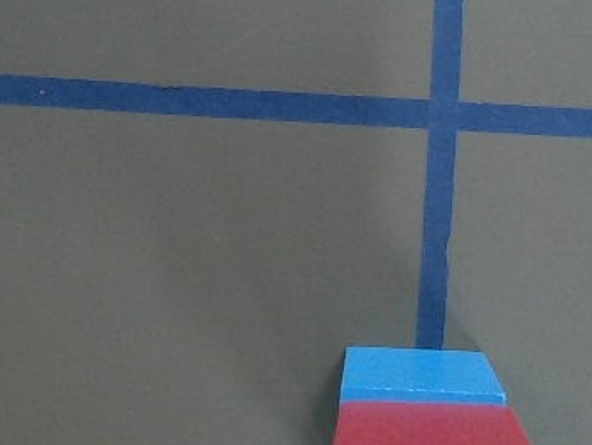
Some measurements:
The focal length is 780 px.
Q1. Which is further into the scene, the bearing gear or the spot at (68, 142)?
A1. I don't see a bearing gear.

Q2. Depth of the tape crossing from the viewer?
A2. It's about 265 millimetres away.

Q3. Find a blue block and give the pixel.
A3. (420, 376)

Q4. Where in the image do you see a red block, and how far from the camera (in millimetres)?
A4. (430, 442), 199 millimetres

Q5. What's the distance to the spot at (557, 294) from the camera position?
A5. Close to 267 millimetres.

